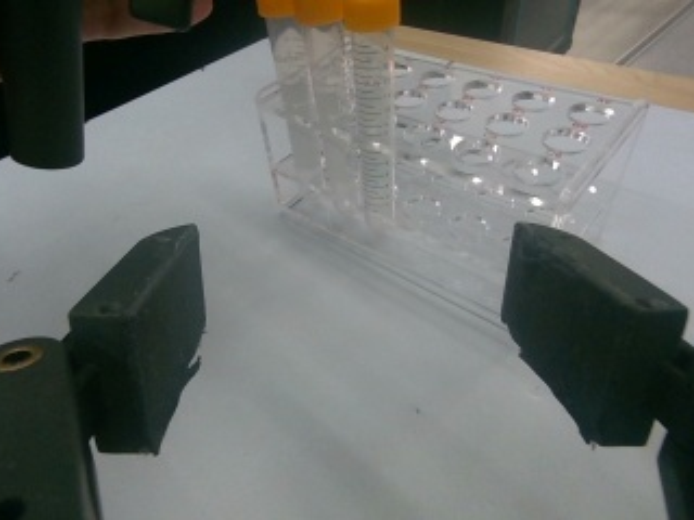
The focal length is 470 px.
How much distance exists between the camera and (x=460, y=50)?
1.556ft

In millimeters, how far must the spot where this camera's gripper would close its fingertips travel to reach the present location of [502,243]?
101

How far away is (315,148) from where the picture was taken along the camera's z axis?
23.0 cm

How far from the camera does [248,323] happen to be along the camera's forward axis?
0.727 ft

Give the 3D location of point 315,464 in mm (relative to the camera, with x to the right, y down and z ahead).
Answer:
(-12, 75, 172)

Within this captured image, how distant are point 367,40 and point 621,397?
14.6 centimetres

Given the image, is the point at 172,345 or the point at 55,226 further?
the point at 55,226

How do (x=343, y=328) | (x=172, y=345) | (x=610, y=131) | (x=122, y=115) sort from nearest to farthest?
(x=172, y=345)
(x=610, y=131)
(x=343, y=328)
(x=122, y=115)

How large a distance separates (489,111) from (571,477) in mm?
144

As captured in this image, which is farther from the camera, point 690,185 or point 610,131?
point 690,185

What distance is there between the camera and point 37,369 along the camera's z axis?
0.061m

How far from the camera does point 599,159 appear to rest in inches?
6.78

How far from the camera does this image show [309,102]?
0.218 m

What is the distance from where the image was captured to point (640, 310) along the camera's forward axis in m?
0.072

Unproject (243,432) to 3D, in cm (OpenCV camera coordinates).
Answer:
(-4.0, 6.8, 18.2)

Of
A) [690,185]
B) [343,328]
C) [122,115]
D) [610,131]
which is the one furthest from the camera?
[122,115]

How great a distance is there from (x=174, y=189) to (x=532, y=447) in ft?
0.830

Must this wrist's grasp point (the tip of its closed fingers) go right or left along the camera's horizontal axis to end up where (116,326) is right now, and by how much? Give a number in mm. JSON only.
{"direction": "left", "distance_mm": 36}

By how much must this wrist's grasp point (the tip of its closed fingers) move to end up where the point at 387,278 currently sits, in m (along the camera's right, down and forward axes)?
(0.017, 0.003, 0.123)

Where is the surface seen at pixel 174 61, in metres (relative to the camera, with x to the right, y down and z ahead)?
(-0.232, -0.267, 0.620)

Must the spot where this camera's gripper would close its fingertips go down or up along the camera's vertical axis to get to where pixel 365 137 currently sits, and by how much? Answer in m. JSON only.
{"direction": "up", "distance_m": 0.059}

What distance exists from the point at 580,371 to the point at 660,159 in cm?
26.2

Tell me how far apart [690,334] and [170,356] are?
21.0 cm

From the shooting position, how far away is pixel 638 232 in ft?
0.805

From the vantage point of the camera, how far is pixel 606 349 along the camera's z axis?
77mm

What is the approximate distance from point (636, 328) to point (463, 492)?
11.3cm
